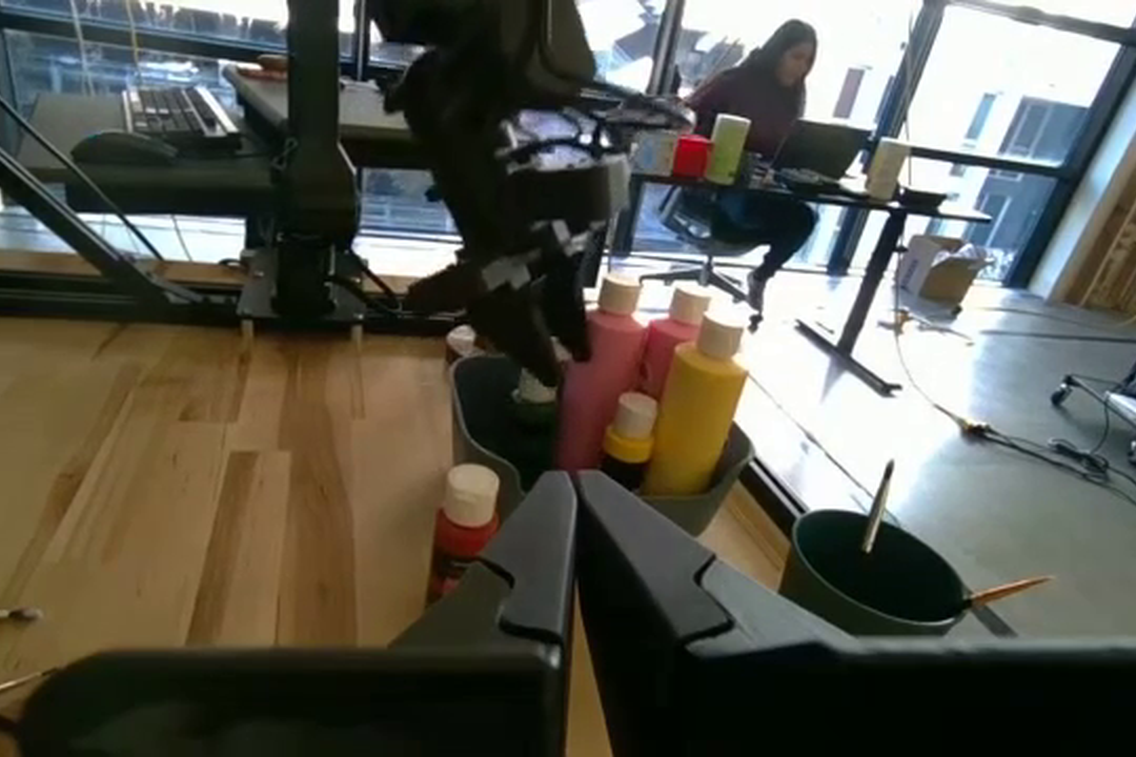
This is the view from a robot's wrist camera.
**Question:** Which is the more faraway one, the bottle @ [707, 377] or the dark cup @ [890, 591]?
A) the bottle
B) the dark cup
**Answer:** A) the bottle

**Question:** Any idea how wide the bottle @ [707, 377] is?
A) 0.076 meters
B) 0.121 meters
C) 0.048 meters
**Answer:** C) 0.048 meters

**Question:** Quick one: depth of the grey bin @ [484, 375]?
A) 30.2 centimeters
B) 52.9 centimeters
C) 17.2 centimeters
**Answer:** B) 52.9 centimeters

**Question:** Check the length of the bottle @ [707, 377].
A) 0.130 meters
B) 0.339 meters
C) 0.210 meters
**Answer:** A) 0.130 meters

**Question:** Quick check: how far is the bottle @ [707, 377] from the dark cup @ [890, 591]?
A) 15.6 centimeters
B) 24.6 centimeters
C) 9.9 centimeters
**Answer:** A) 15.6 centimeters

